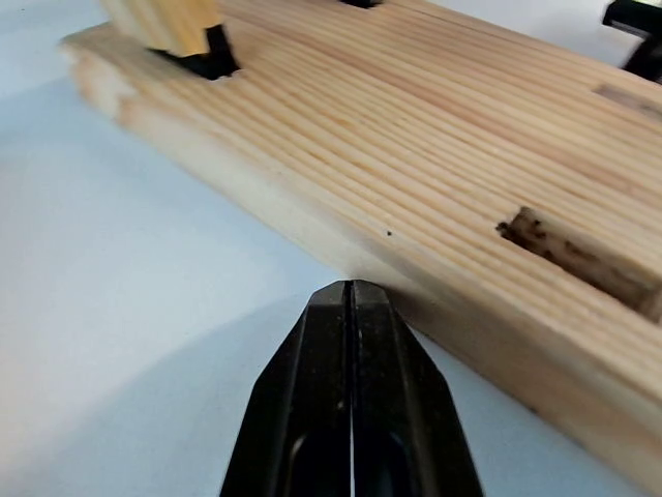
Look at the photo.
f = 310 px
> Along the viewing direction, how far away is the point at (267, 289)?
About 4.2 inches.
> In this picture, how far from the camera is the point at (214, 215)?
Its depth is about 4.9 inches.
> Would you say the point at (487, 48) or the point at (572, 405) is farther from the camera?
The point at (487, 48) is farther.
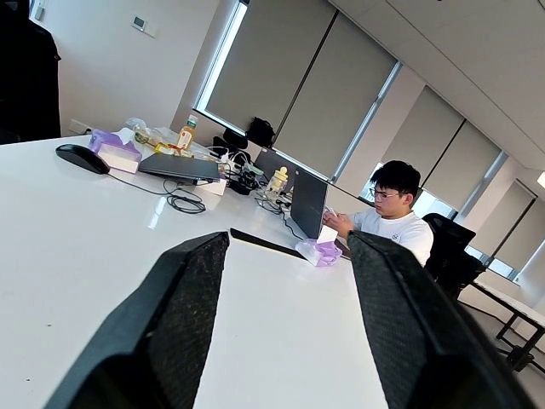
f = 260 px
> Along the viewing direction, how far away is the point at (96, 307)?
About 10.7 inches.
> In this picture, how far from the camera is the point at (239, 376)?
Its depth is about 11.2 inches.
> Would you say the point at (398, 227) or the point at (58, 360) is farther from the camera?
The point at (398, 227) is farther.
